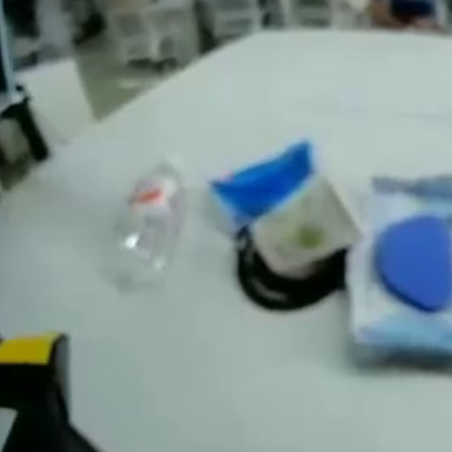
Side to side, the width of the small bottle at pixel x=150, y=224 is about 6.2 cm.
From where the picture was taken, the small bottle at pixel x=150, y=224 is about 32.9 cm away.
